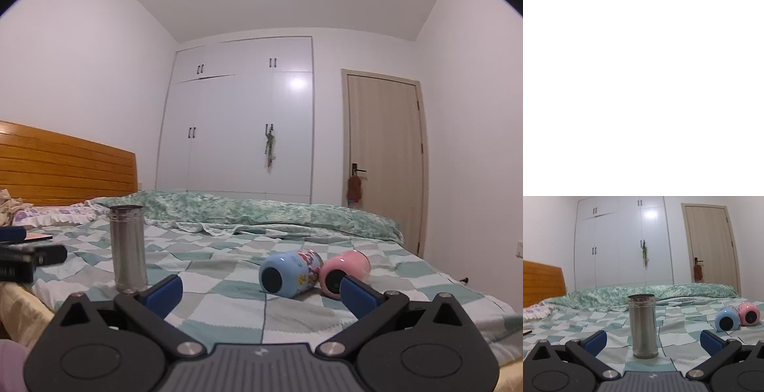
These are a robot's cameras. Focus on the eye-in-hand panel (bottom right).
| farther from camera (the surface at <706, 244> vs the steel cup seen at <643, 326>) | the surface at <706, 244> |
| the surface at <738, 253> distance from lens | 2.21 meters |
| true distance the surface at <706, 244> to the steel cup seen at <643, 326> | 2.40 meters |
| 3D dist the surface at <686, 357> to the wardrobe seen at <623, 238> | 2.39 meters |
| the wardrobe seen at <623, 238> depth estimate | 2.38 meters |
